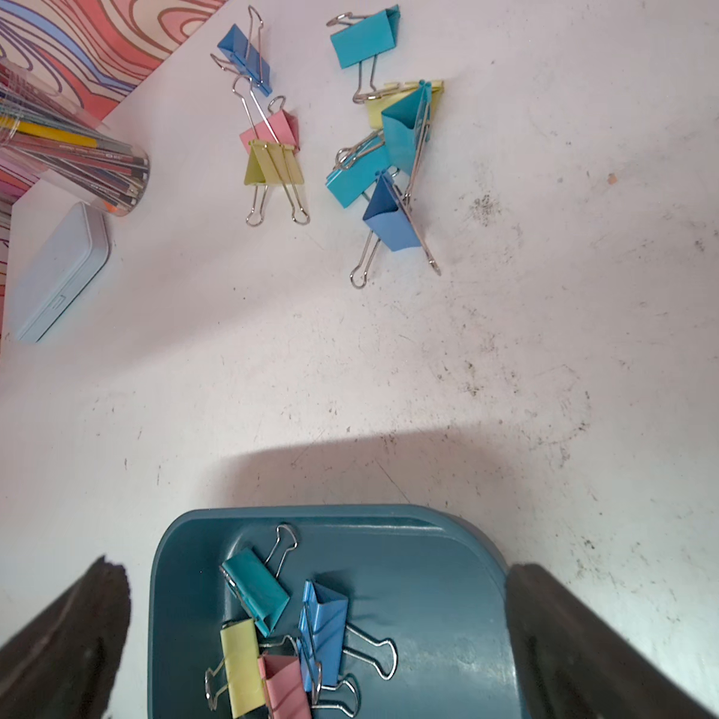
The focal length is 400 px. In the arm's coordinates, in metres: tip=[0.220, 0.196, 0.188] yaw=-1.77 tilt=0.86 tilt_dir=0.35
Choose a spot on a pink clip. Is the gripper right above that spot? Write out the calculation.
Pink clip: at (281, 677)
Where the gripper would land: (453, 527)
Gap right in the image ≈ -0.134 m
Gap up in the image ≈ -0.106 m
Image right, in the arm's axes = (cos(yaw), sin(yaw)) = (cos(-1.77), sin(-1.77)) = (-0.198, -0.980)
Image up, in the arm's axes = (-sin(yaw), cos(yaw)) = (0.980, -0.198)
Move = gap right * image right + gap up * image up = -0.134 * (-0.198, -0.980) + (-0.106) * (0.980, -0.198) = (-0.077, 0.152) m
New position = tip + move = (0.220, 0.196) + (-0.077, 0.152) = (0.143, 0.348) m
Distance to move = sqrt((-0.077)^2 + 0.152^2) = 0.170 m
Lined up (within 0.02 m)? 0.170 >= 0.02, so no
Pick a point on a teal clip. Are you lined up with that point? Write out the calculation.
Teal clip: at (257, 590)
Where the gripper would land: (453, 527)
Gap right in the image ≈ -0.161 m
Gap up in the image ≈ -0.059 m
Image right, in the arm's axes = (cos(yaw), sin(yaw)) = (cos(-1.77), sin(-1.77)) = (-0.198, -0.980)
Image up, in the arm's axes = (-sin(yaw), cos(yaw)) = (0.980, -0.198)
Move = gap right * image right + gap up * image up = -0.161 * (-0.198, -0.980) + (-0.059) * (0.980, -0.198) = (-0.026, 0.169) m
New position = tip + move = (0.220, 0.196) + (-0.026, 0.169) = (0.194, 0.365) m
Distance to move = sqrt((-0.026)^2 + 0.169^2) = 0.171 m
Lined up (within 0.02 m)? 0.171 >= 0.02, so no
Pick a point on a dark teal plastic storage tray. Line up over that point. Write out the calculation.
Dark teal plastic storage tray: at (417, 570)
Where the gripper would land: (453, 527)
Gap right in the image ≈ -0.041 m
Gap up in the image ≈ -0.035 m
Image right, in the arm's axes = (cos(yaw), sin(yaw)) = (cos(-1.77), sin(-1.77)) = (-0.198, -0.980)
Image up, in the arm's axes = (-sin(yaw), cos(yaw)) = (0.980, -0.198)
Move = gap right * image right + gap up * image up = -0.041 * (-0.198, -0.980) + (-0.035) * (0.980, -0.198) = (-0.026, 0.047) m
New position = tip + move = (0.220, 0.196) + (-0.026, 0.047) = (0.194, 0.243) m
Distance to move = sqrt((-0.026)^2 + 0.047^2) = 0.054 m
Lined up before the move (within 0.02 m)? 0.054 >= 0.02, so no
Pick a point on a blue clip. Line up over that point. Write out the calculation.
Blue clip: at (369, 36)
Where the gripper would land: (453, 527)
Gap right in the image ≈ -0.053 m
Gap up in the image ≈ 0.344 m
Image right, in the arm's axes = (cos(yaw), sin(yaw)) = (cos(-1.77), sin(-1.77)) = (-0.198, -0.980)
Image up, in the arm's axes = (-sin(yaw), cos(yaw)) = (0.980, -0.198)
Move = gap right * image right + gap up * image up = -0.053 * (-0.198, -0.980) + 0.344 * (0.980, -0.198) = (0.348, -0.016) m
New position = tip + move = (0.220, 0.196) + (0.348, -0.016) = (0.568, 0.180) m
Distance to move = sqrt(0.348^2 + (-0.016)^2) = 0.348 m
Lined up before the move (within 0.02 m)? 0.348 >= 0.02, so no
